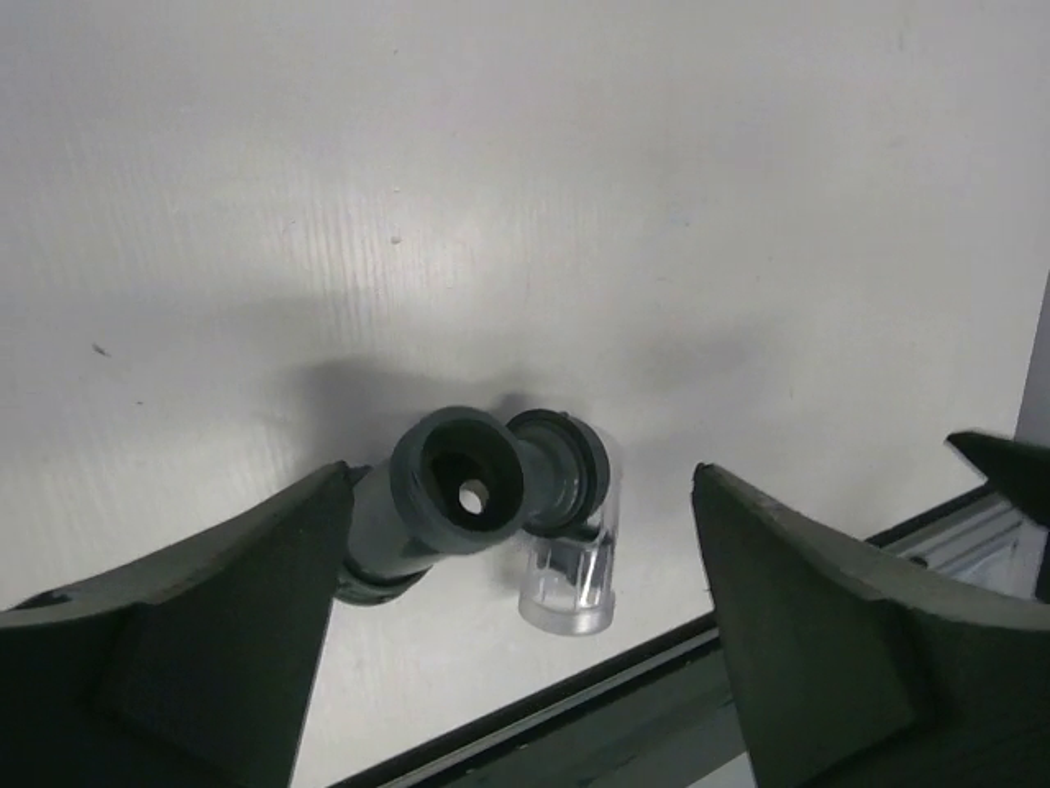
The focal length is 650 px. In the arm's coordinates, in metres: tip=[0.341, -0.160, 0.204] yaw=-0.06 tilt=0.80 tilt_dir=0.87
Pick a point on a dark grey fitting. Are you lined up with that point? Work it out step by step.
Dark grey fitting: pixel (465, 483)
Spot straight below the gripper: (318, 348)
Offset right in the picture ≈ 0.041 m
Offset up in the picture ≈ -0.053 m
Picture right, in the arm's axes = (cos(yaw), sin(yaw)) = (cos(-0.06), sin(-0.06)) = (0.998, -0.060)
Picture up, in the arm's axes = (-sin(yaw), cos(yaw)) = (0.060, 0.998)
Move = offset right × picture right + offset up × picture up = 0.041 × (0.998, -0.060) + (-0.053) × (0.060, 0.998) = (0.038, -0.055) m
New position = tip + move = (0.341, -0.160) + (0.038, -0.055) = (0.379, -0.215) m
Distance to move = √(0.038² + (-0.055)²) = 0.067 m
Lined up (within 0.02 m)? 0.067 ≥ 0.02, so no
